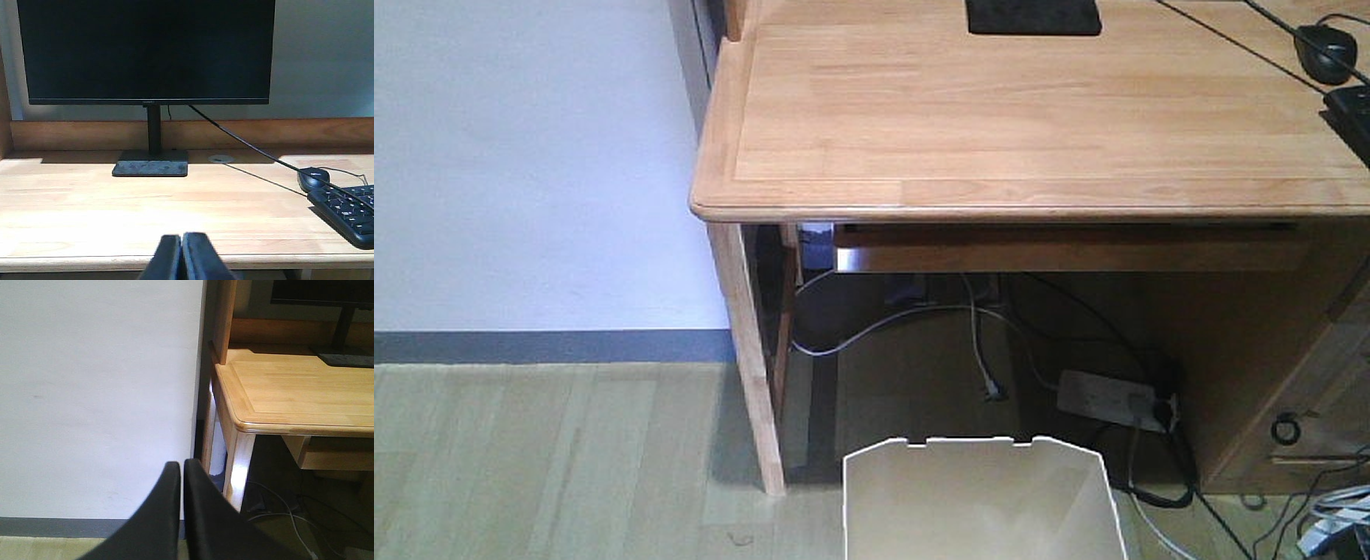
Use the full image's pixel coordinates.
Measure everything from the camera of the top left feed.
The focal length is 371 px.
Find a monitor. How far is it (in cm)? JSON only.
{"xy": [146, 53], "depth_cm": 79.6}
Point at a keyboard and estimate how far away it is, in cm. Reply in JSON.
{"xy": [362, 224], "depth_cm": 57.3}
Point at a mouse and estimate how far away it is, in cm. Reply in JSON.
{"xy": [314, 178], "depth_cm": 71.0}
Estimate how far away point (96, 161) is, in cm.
92.8
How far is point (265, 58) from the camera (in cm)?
80.0
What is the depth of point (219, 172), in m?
0.860
